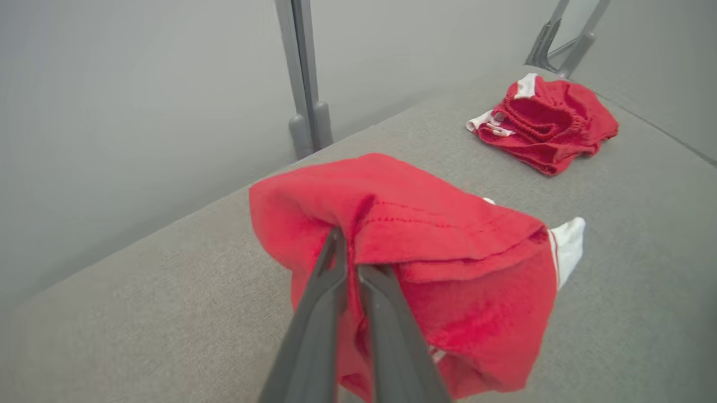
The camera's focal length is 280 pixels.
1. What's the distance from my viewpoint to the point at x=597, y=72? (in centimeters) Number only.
92.2
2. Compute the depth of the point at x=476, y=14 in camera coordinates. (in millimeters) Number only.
764
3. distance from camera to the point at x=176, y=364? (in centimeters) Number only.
22.7
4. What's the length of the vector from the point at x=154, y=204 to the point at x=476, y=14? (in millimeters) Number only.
940
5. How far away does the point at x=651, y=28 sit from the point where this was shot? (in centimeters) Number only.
73.9
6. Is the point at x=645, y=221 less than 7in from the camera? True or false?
false
